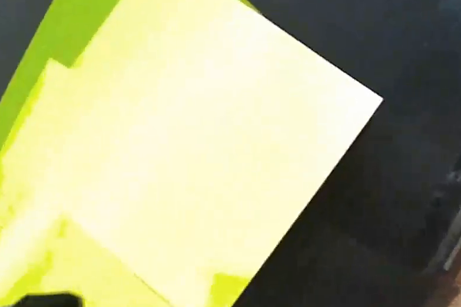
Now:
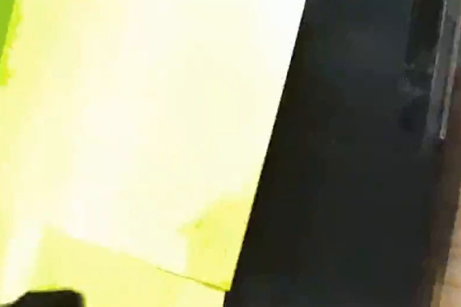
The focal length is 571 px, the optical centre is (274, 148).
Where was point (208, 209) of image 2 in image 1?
[217, 254]
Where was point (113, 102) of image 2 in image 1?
[170, 126]
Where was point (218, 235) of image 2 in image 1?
[217, 281]
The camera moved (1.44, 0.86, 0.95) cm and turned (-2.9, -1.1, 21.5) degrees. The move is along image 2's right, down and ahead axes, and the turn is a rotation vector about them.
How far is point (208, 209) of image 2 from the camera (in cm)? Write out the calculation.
Same point in image 1: (217, 254)
Lens distortion: small
Corrected for the turn = (217, 254) rotated by (2.9, 1.1, -21.5) degrees = (265, 236)
Parallax in x = 265 - 208 = 57 px
Pixels from centre = 265 - 274 = -9 px
Depth = (focal length × move right - pixels from centre × move ahead) / parallax = (571 × 1.44 - (-9) × 0.95) / 57 = (822.24 - (-8.55)) / 57 = 830.79 / 57 = 14.6 cm
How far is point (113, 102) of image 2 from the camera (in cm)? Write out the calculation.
Same point in image 1: (170, 126)
Lens distortion: small
Corrected for the turn = (170, 126) rotated by (2.9, 1.1, -21.5) degrees = (175, 135)
Parallax in x = 175 - 113 = 62 px
Pixels from centre = 175 - 274 = -99 px
Depth = (focal length × move right - pixels from centre × move ahead) / parallax = (571 × 1.44 - (-99) × 0.95) / 62 = (822.24 - (-94.05)) / 62 = 916.29 / 62 = 14.8 cm
